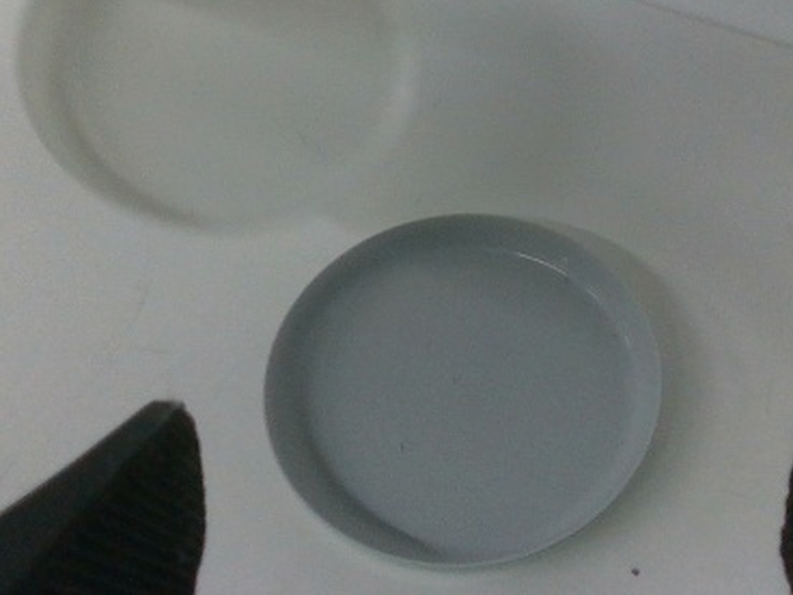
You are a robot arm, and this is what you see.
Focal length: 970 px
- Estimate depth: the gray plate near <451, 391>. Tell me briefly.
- The camera is 46.9 cm from the gray plate near <451, 391>.
